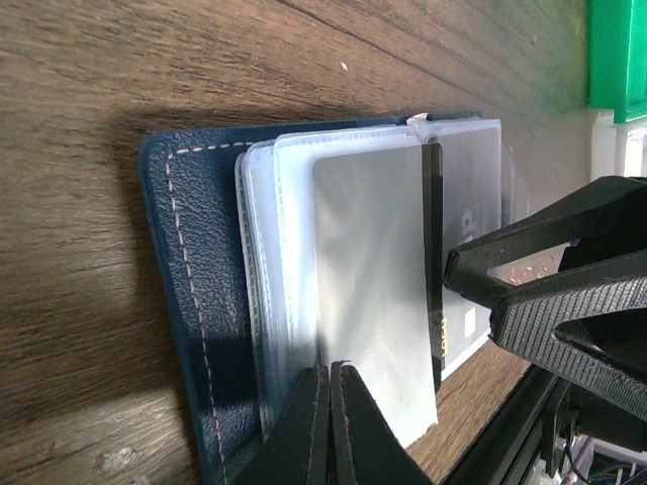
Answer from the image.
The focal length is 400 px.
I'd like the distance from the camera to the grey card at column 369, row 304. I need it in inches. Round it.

About 4 inches.

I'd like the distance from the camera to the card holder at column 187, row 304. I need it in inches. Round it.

About 3 inches.

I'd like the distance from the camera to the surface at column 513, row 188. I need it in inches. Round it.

About 9 inches.

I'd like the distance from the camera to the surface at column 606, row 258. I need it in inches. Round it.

About 6 inches.

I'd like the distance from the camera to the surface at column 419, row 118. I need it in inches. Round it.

About 5 inches.

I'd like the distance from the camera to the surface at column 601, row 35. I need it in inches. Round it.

About 14 inches.

